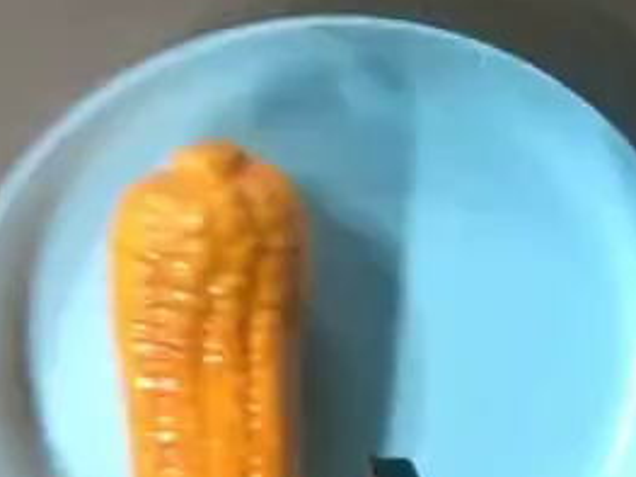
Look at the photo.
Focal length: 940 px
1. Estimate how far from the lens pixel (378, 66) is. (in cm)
21.8
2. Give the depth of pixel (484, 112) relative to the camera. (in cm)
22.6
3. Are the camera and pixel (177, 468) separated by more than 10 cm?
yes
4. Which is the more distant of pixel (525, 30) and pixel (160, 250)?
pixel (525, 30)
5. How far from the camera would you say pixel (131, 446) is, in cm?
21.7
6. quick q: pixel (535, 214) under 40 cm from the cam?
yes
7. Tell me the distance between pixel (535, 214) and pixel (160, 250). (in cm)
9.6
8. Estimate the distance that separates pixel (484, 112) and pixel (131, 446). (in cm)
11.3
